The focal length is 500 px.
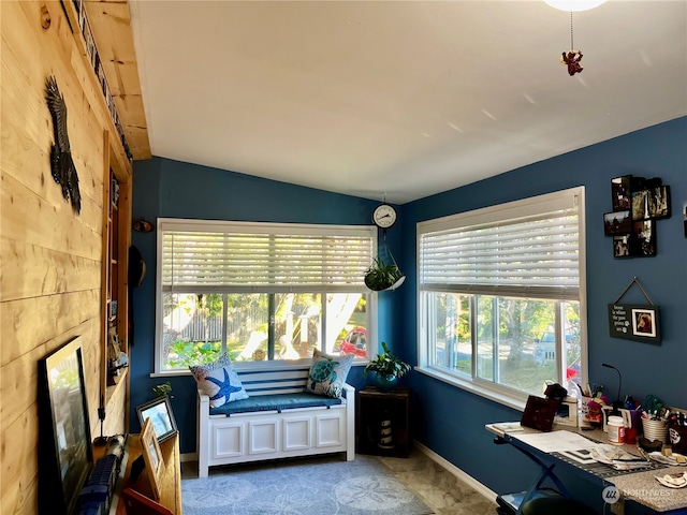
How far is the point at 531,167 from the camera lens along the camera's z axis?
3.33 metres

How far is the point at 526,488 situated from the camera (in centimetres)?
322

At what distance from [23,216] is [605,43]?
6.29 feet

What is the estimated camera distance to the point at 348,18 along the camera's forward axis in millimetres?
1780

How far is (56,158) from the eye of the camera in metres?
1.52

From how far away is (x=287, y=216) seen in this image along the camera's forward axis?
15.5 ft

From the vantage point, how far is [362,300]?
16.4 ft

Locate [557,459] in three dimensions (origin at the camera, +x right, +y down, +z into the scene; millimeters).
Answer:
(938, 887, 2199)

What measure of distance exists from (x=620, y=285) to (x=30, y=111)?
2.70m

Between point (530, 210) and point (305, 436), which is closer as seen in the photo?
point (530, 210)

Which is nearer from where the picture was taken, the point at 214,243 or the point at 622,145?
the point at 622,145

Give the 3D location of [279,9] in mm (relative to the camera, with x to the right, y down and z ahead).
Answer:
(-227, -882, 1781)

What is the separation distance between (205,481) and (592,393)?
2.90 metres

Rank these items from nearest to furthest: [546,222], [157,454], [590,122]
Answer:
[157,454]
[590,122]
[546,222]

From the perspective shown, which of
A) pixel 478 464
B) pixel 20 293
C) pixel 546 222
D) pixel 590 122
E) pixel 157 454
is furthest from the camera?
pixel 478 464

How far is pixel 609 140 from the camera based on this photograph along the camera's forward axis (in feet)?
8.99

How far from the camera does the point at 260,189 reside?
467 cm

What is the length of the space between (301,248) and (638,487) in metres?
3.42

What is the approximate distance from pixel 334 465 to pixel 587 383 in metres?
2.28

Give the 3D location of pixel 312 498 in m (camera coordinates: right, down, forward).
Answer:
(-0.22, 1.75, 3.63)

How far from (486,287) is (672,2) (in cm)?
244

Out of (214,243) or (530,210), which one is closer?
(530,210)

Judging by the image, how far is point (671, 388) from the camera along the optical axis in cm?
238
